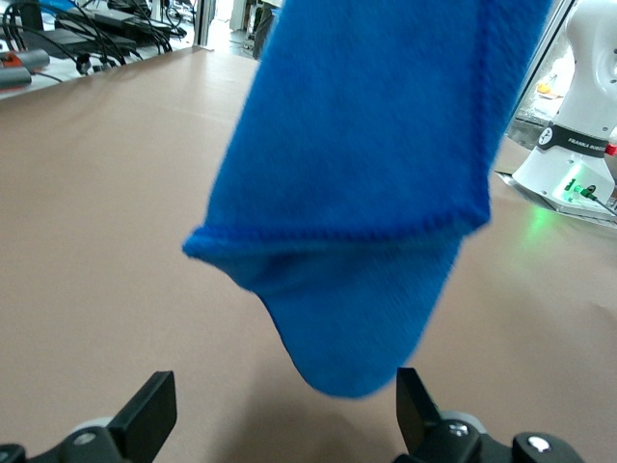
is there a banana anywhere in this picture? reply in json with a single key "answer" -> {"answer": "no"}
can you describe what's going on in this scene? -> a blue cloth hangs down in front of the camera over a tan tabletop, with two black gripper fingers at the bottom edge. there's a white robot arm base with a glowing green light on the right, and a tangle of black cables at the top left.
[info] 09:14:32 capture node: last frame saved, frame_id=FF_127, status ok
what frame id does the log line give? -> FF_127
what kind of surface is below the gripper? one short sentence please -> it's a smooth, plain tan tabletop.
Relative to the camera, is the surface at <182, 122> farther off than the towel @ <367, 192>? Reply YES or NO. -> YES
